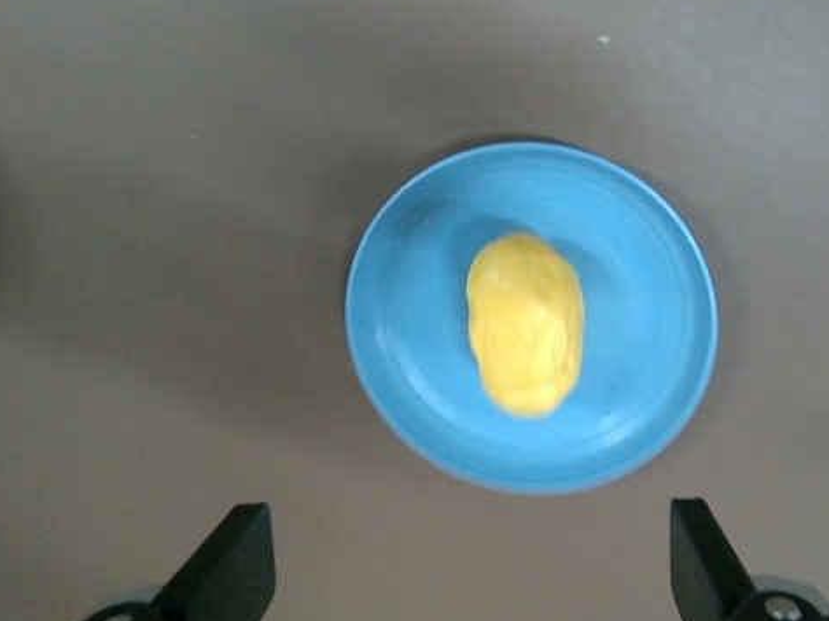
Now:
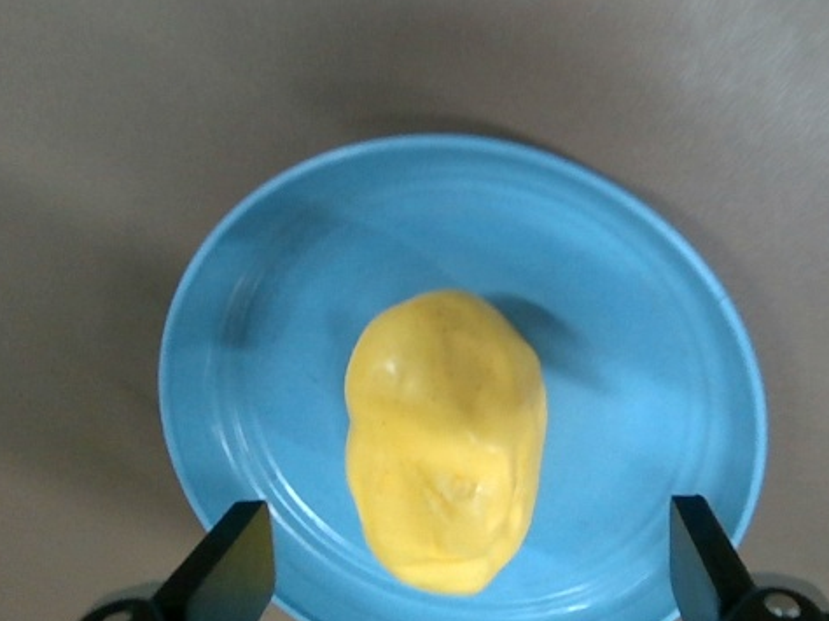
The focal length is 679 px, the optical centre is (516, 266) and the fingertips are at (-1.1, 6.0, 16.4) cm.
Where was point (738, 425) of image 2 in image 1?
[701, 308]
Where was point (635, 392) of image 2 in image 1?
[638, 293]
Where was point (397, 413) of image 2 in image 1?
[500, 300]
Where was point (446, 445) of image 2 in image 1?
[529, 315]
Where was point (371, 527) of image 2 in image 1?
[487, 370]
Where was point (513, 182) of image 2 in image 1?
[556, 169]
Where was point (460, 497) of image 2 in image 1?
[539, 345]
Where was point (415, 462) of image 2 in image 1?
[512, 327]
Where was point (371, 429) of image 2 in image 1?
[485, 311]
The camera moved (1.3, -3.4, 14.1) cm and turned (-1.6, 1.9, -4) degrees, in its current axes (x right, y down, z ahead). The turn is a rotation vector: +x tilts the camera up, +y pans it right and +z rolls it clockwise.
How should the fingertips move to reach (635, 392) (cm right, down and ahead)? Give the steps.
Match in image 1: (638, 293)
Lens distortion: small
Without the rotation = (638, 293) rotated by (1.6, -1.9, 4) degrees = (613, 282)
Shift in y = 282 − 392 = -110 px
Pixels from centre = 282 − 266 = 16 px
Depth = (focal length × move down − pixels from centre × move ahead) ÷ shift = (679 × (-3.4) − 16 × 14.1) ÷ (-110) = (-2308.6 − 225.6) ÷ (-110) = -2534.2 ÷ (-110) = 23.0 cm
Right of the camera = (x − centre x) × depth ÷ focal length = (635 − 516) × 23.0 ÷ 679 = 4.0 cm
Down from the camera = (y − centre y) × depth ÷ focal length = (392 − 266) × 23.0 ÷ 679 = 4.3 cm
Offset = (right, down, depth) − fingertips = (4.0, 4.3, 23.0) − (-1.1, 6.0, 16.4) = (5.1, -1.7, 6.6) cm
Between the fingers? no
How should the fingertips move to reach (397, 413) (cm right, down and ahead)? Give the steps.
Match in image 1: (500, 300)
Lens distortion: small
Without the rotation = (500, 300) rotated by (1.6, -1.9, 4) degrees = (476, 279)
Shift in y = 279 − 413 = -134 px
Pixels from centre = 279 − 266 = 13 px
Depth = (focal length × move down − pixels from centre × move ahead) ÷ shift = (679 × (-3.4) − 13 × 14.1) ÷ (-134) = (-2308.6 − 183.3) ÷ (-134) = -2491.9 ÷ (-134) = 18.6 cm
Right of the camera = (x − centre x) × depth ÷ focal length = (397 − 516) × 18.6 ÷ 679 = -3.3 cm
Down from the camera = (y − centre y) × depth ÷ focal length = (413 − 266) × 18.6 ÷ 679 = 4.0 cm
Offset = (right, down, depth) − fingertips = (-3.3, 4.0, 18.6) − (-1.1, 6.0, 16.4) = (-2.2, -2.0, 2.2) cm
Between the fingers? no
